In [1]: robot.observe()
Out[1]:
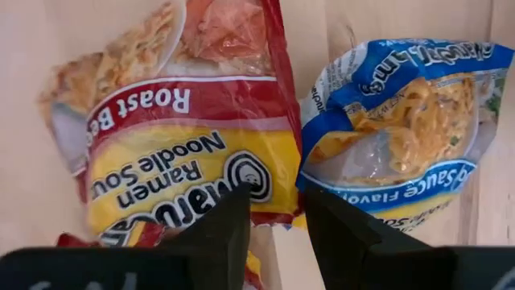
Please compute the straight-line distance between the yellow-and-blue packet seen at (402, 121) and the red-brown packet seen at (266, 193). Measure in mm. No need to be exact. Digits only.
61
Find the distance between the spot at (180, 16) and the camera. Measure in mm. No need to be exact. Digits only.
99
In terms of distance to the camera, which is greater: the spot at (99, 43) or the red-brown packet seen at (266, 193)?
spot at (99, 43)
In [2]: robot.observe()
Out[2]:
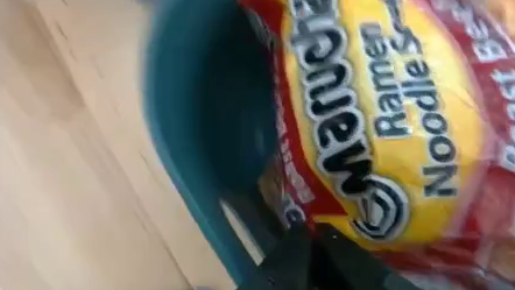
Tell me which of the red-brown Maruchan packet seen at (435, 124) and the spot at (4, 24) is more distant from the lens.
spot at (4, 24)
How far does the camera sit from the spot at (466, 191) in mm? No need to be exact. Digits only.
102
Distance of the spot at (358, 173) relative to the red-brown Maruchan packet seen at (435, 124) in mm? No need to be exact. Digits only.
26
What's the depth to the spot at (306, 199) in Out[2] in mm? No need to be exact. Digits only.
112
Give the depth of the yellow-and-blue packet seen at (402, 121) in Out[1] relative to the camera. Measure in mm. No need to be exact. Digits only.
102
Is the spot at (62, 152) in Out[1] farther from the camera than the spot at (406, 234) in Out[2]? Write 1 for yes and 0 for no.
1
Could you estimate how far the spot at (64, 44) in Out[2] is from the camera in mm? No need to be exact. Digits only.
238
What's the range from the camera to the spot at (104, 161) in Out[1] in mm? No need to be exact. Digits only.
107
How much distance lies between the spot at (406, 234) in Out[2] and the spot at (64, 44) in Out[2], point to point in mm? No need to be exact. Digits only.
224
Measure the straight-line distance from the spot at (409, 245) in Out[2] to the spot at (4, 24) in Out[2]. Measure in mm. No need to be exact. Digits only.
257
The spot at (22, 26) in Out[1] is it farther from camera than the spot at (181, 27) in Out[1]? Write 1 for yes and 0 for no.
1
